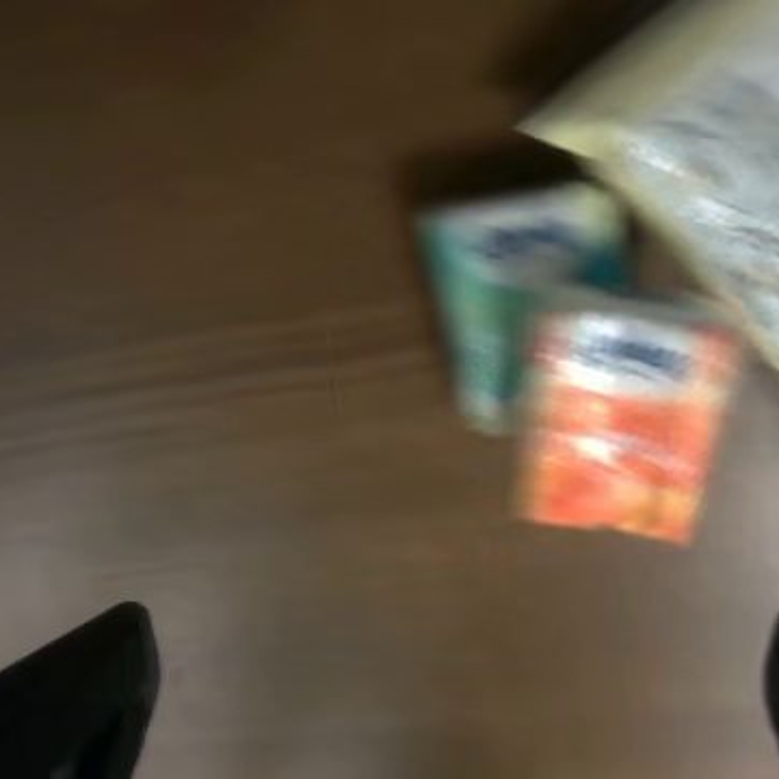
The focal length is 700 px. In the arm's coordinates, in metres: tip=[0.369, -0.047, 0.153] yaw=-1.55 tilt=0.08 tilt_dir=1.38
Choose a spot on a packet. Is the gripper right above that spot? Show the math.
Packet: pixel (635, 360)
Where the gripper would land: (495, 324)
Gap right in the picture ≈ 0.040 m
Gap up in the picture ≈ -0.002 m
Picture right, in the arm's axes = (cos(yaw), sin(yaw)) = (cos(-1.55), sin(-1.55)) = (0.021, -1.000)
Picture up, in the arm's axes = (-sin(yaw), cos(yaw)) = (1.000, 0.021)
Move = gap right × picture right + gap up × picture up = 0.040 × (0.021, -1.000) + (-0.002) × (1.000, 0.021) = (-0.001, -0.040) m
Goal = tip + move = (0.369, -0.047) + (-0.001, -0.040) = (0.368, -0.087) m
Length of the move = √((-0.001)² + (-0.040)²) = 0.040 m
Lined up (within 0.02 m)? 0.040 ≥ 0.02, so no
